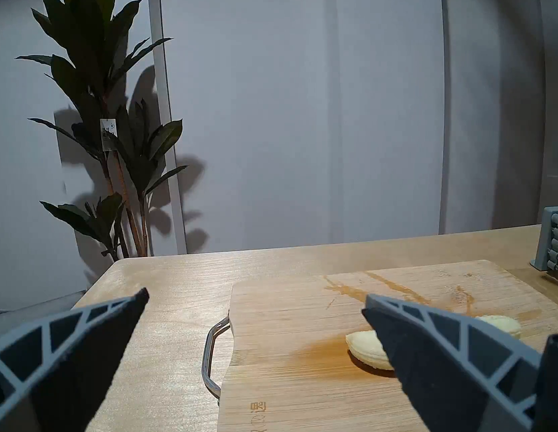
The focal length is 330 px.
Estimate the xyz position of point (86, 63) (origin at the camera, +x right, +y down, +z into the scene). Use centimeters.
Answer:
(-67.4, -54.0, 103.8)

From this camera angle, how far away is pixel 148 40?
4.195ft

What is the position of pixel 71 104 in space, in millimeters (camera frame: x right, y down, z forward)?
(-927, -502, 1332)

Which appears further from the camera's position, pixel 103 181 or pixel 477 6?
pixel 477 6

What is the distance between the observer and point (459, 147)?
171.9 cm

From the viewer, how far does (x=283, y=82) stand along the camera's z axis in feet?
5.12

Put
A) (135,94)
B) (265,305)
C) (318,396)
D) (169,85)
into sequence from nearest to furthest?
(318,396), (265,305), (135,94), (169,85)

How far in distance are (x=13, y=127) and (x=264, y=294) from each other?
1825mm

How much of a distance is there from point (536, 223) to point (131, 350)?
2.33 m

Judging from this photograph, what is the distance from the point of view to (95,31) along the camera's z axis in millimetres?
1013

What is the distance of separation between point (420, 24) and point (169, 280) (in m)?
1.52

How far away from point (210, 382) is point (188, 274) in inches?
9.39

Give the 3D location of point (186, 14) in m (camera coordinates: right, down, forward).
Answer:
(-0.433, -0.962, 1.440)

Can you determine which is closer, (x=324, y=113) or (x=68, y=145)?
(x=68, y=145)

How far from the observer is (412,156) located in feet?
4.96

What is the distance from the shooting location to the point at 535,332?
0.927 feet

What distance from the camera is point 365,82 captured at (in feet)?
4.62

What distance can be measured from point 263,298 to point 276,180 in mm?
1333

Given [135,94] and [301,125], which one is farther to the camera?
[301,125]

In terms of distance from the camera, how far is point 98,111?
113.2cm

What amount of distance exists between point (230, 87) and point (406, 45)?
83.5cm

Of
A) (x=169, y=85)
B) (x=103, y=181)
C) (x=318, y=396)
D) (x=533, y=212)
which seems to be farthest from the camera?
(x=533, y=212)

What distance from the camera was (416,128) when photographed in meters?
1.48
